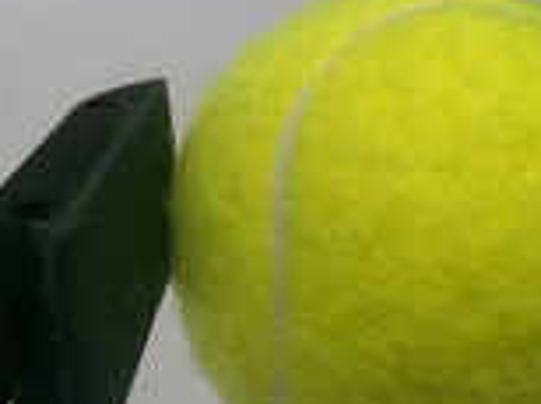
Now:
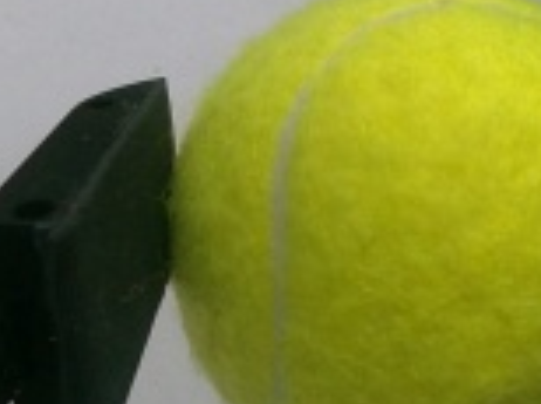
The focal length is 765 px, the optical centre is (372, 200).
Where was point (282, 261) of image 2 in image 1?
moved
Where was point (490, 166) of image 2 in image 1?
moved
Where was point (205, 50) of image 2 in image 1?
out of view
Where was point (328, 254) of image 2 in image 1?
moved
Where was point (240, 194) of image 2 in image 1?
moved
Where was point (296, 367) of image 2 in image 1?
moved
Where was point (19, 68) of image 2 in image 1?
out of view
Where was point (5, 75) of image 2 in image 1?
out of view
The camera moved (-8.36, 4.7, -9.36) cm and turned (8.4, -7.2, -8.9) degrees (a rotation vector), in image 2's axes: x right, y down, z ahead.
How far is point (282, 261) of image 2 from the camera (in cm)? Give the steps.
In image 1: it moved, so can't triangulate
Depth ≈ 8.6 cm
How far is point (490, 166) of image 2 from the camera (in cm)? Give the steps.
In image 1: it moved, so can't triangulate
Depth ≈ 8.1 cm
